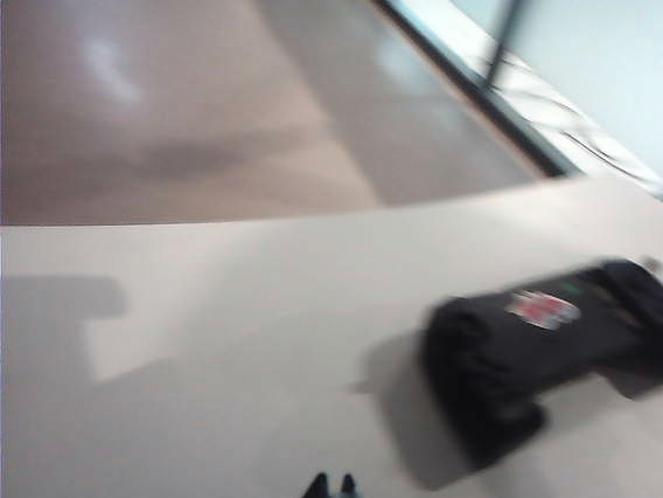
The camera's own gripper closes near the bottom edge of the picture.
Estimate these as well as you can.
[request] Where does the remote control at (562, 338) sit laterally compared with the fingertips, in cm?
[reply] Seen from the wrist camera, the remote control at (562, 338) is offset from the fingertips by 13.6 cm right.
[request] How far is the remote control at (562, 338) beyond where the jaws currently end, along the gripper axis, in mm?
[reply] Looking down the gripper's axis, the fingertips are behind the remote control at (562, 338) by 254 mm.
